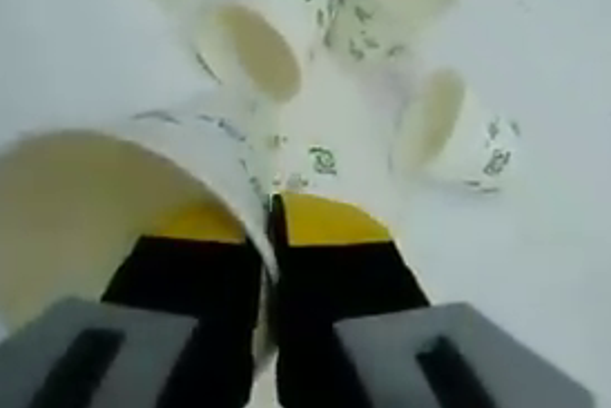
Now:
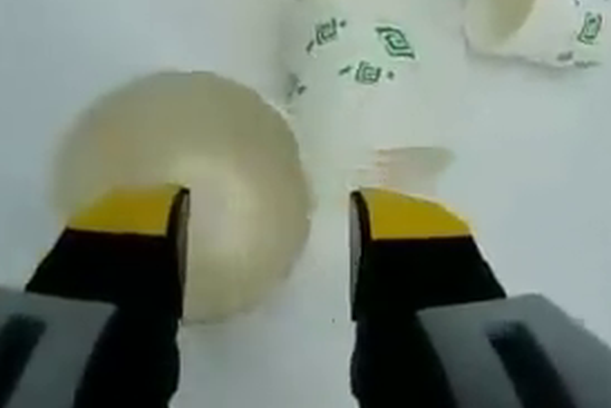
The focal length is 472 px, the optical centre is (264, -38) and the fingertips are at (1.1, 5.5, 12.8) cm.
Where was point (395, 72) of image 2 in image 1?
[319, 185]
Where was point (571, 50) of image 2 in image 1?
[478, 179]
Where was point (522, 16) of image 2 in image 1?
[437, 150]
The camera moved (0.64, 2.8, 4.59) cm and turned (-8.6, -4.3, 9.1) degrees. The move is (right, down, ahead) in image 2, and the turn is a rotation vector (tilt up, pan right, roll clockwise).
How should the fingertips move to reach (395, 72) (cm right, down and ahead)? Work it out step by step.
Same point in image 1: (319, 185)
Lens distortion: too large to triangulate
Depth by eye: about 17.2 cm
Right of the camera: about 5.0 cm
Down from the camera: about 4.2 cm
Offset = (right, down, depth) - fingertips = (5.0, 4.2, 17.2) - (1.1, 5.5, 12.8) = (3.9, -1.3, 4.4) cm
If I closed now, would that point be between the fingertips? no
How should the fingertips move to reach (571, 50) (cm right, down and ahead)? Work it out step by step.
Same point in image 1: (478, 179)
Lens distortion: too large to triangulate
Depth by eye: about 20.9 cm
Right of the camera: about 16.3 cm
Down from the camera: about 4.7 cm
Offset = (right, down, depth) - fingertips = (16.3, 4.7, 20.9) - (1.1, 5.5, 12.8) = (15.2, -0.8, 8.1) cm
If I closed now, would that point be between the fingertips? no
